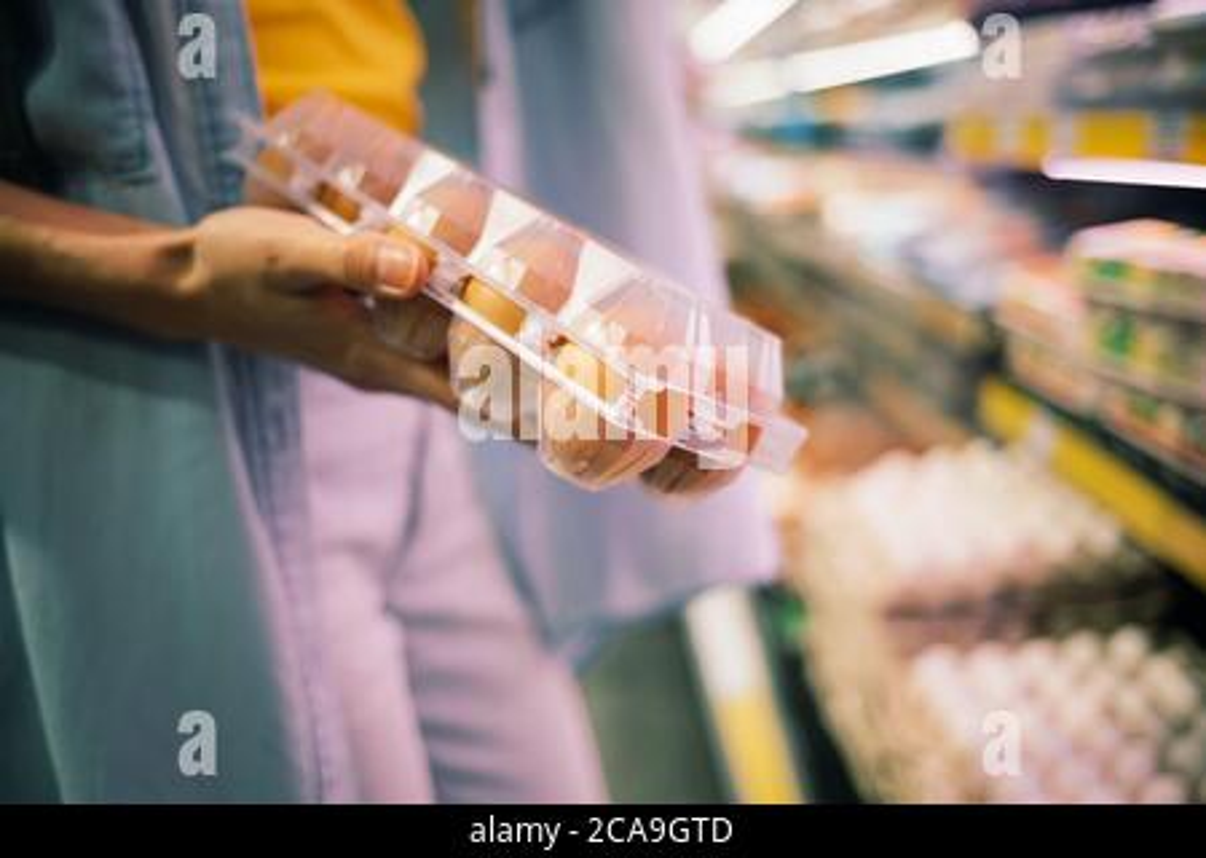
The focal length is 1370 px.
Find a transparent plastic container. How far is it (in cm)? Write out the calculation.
Position in the image: (537, 315)
Endpoints: (247, 121), (783, 465)
Apparent size = √((783 - 247)² + (465 - 121)²) = 637 px
True size ≈ 23.0 cm
Depth = focal length · true size / apparent size = 1370 · 23.0 / 637 = 49.5 cm
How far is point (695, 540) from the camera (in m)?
0.71
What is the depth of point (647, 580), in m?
0.72
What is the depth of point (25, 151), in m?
0.55
